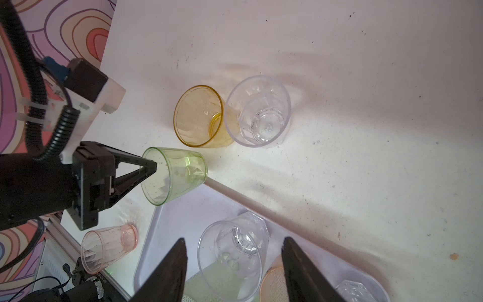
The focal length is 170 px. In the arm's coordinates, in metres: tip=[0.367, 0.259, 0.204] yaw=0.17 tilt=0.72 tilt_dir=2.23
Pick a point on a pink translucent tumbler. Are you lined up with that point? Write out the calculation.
Pink translucent tumbler: pixel (108, 243)
Where the gripper would land if it went straight down: (280, 204)
Offset right in the picture ≈ -0.328 m
Offset up in the picture ≈ -0.085 m
Picture right, in the arm's axes = (cos(yaw), sin(yaw)) = (cos(0.17), sin(0.17)) = (0.986, 0.169)
Picture up, in the arm's axes = (-sin(yaw), cos(yaw)) = (-0.169, 0.986)
Move = offset right * picture right + offset up * picture up = -0.328 * (0.986, 0.169) + (-0.085) * (-0.169, 0.986) = (-0.309, -0.139) m
Target = tip + move = (0.367, 0.259) + (-0.309, -0.139) = (0.058, 0.120) m
Length of the move = sqrt((-0.309)^2 + (-0.139)^2) = 0.339 m
Lined up (within 0.02 m)? 0.339 >= 0.02, so no
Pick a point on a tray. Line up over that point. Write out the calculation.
Tray: pixel (182, 218)
Where the gripper would land if it went straight down: (280, 204)
Offset right in the picture ≈ -0.191 m
Offset up in the picture ≈ -0.036 m
Picture right, in the arm's axes = (cos(yaw), sin(yaw)) = (cos(0.17), sin(0.17)) = (0.986, 0.169)
Picture up, in the arm's axes = (-sin(yaw), cos(yaw)) = (-0.169, 0.986)
Move = offset right * picture right + offset up * picture up = -0.191 * (0.986, 0.169) + (-0.036) * (-0.169, 0.986) = (-0.182, -0.068) m
Target = tip + move = (0.367, 0.259) + (-0.182, -0.068) = (0.185, 0.191) m
Length of the move = sqrt((-0.182)^2 + (-0.068)^2) = 0.194 m
Lined up before moving (within 0.02 m)? 0.194 >= 0.02, so no
